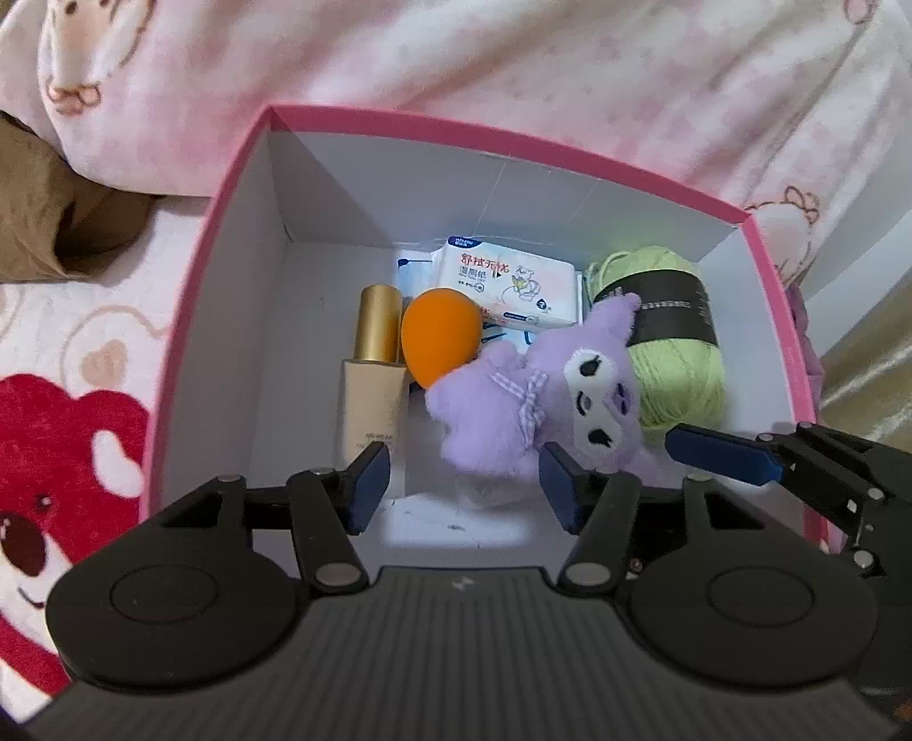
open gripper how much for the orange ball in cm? 4.2 cm.
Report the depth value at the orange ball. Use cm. 18.8 cm.
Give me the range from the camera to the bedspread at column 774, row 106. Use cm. 17.6 cm.
